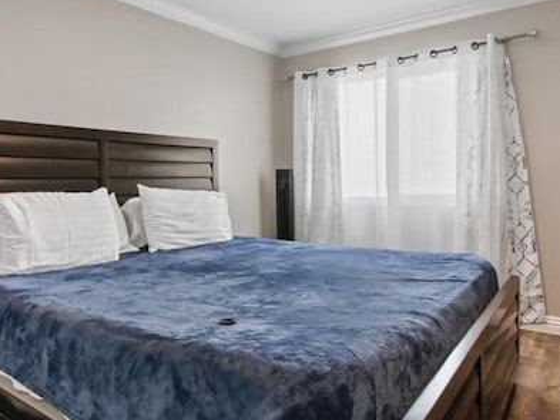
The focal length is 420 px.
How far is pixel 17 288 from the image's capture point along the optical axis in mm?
1810

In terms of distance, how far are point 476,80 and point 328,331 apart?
9.06 feet

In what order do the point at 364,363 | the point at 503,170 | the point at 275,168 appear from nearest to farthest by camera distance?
the point at 364,363
the point at 503,170
the point at 275,168

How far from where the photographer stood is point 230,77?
395 cm

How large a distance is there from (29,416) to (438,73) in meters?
3.40

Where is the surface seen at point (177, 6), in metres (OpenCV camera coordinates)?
(-0.82, -1.64, 3.35)

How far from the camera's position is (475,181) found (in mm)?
3223

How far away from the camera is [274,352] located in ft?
3.51

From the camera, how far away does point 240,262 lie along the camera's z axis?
2.34 meters

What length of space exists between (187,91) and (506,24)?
2627 mm

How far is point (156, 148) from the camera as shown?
10.7 feet

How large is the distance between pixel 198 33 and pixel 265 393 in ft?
11.1

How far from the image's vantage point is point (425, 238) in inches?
142

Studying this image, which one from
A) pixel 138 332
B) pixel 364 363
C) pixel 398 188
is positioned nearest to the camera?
pixel 364 363

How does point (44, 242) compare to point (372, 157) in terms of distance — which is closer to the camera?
point (44, 242)

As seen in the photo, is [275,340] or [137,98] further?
[137,98]

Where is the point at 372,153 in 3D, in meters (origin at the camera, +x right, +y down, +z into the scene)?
(0.86, -0.53, 3.85)

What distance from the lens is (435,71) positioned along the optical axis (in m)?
3.42

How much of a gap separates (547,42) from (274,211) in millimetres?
2839

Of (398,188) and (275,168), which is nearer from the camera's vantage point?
(398,188)

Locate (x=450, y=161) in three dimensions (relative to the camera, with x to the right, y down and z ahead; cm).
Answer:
(142, -40, 340)

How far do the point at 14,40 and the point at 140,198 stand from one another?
1182 millimetres

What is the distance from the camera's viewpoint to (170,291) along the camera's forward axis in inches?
69.2
